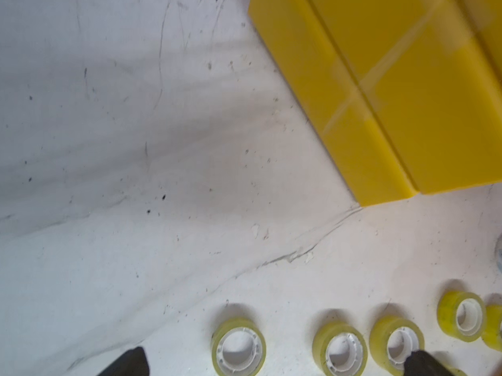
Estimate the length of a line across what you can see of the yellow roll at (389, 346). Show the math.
True size ≈ 4.7 cm
Edge pixels: (377, 363), (410, 321)
Size in the image = √((410 − 377)² + (363 − 321)²) = 53 px
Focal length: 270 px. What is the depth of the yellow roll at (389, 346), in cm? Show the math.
Distance from the camera = focal length × true size ÷ size in the image = 270 × 4.7 ÷ 53 = 23.9 cm
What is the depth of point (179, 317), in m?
0.215
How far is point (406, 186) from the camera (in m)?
0.197
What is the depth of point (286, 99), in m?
0.260
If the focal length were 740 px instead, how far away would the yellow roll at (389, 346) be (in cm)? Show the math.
Distance from the camera = focal length × true size ÷ size in the image = 740 × 4.7 ÷ 53 = 65.6 cm
